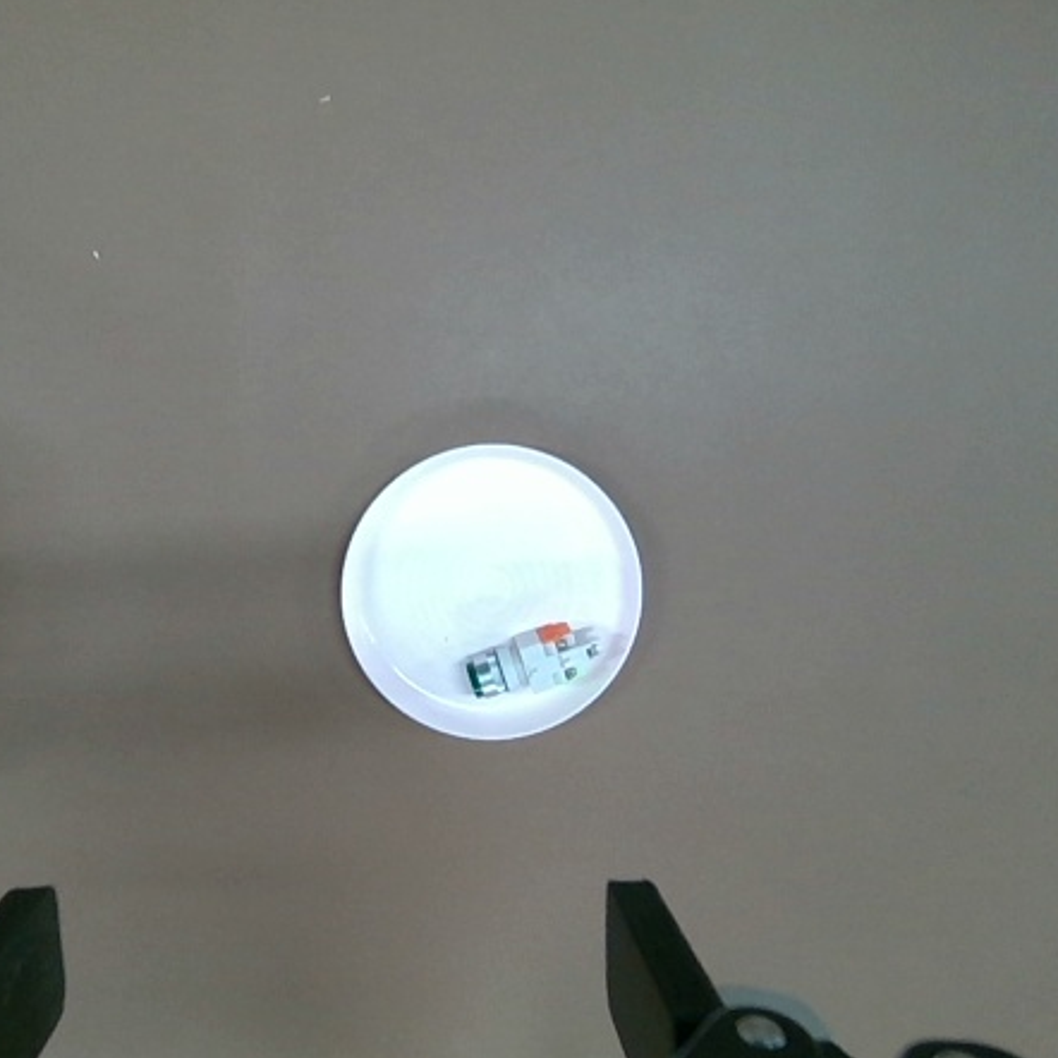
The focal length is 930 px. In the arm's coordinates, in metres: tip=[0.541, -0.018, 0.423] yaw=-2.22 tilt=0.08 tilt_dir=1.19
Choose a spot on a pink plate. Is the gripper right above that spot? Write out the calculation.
Pink plate: at (463, 551)
Spot straight below the gripper: (421, 566)
Gap right in the image ≈ 0.026 m
Gap up in the image ≈ 0.009 m
Image right, in the arm's axes = (cos(yaw), sin(yaw)) = (cos(-2.22), sin(-2.22)) = (-0.605, -0.797)
Image up, in the arm's axes = (-sin(yaw), cos(yaw)) = (0.797, -0.605)
Move = gap right · image right + gap up · image up = 0.026 · (-0.605, -0.797) + 0.009 · (0.797, -0.605) = (-0.009, -0.026) m
New position = tip + move = (0.541, -0.018) + (-0.009, -0.026) = (0.532, -0.044) m
Distance to move = √((-0.009)² + (-0.026)²) = 0.028 m
Lined up (within 0.02 m)? 0.028 ≥ 0.02, so no
